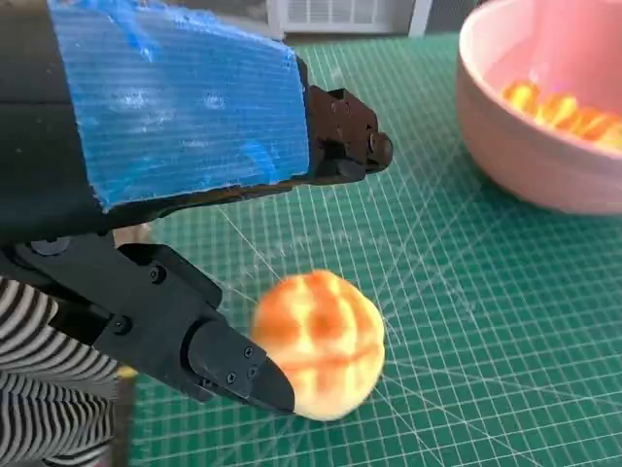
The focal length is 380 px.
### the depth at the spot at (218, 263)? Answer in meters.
The depth is 0.27m.

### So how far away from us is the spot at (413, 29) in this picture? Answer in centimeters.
Roughly 150cm from the viewpoint.

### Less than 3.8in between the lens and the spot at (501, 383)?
No

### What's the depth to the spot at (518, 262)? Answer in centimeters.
It's 27cm away.

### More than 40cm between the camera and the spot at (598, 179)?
No

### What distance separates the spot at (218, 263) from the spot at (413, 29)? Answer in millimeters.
~1559mm

